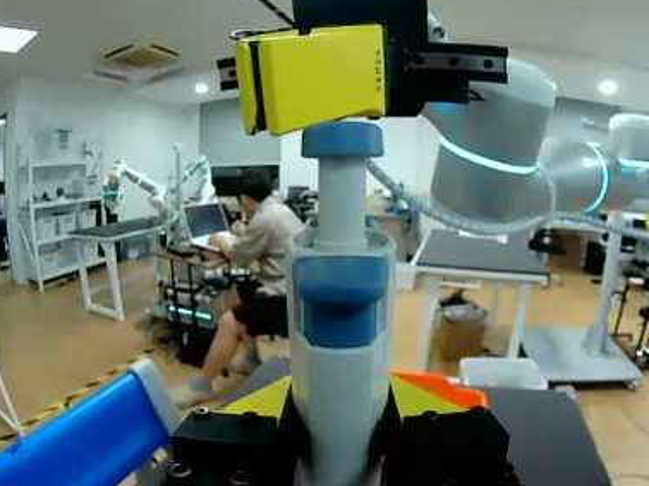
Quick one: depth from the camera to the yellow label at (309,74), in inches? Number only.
2.9
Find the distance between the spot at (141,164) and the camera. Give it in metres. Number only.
5.048
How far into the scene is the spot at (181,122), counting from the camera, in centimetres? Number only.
574.1
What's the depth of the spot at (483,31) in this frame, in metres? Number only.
2.825
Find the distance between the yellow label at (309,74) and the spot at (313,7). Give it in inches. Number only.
4.3
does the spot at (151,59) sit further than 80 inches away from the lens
yes
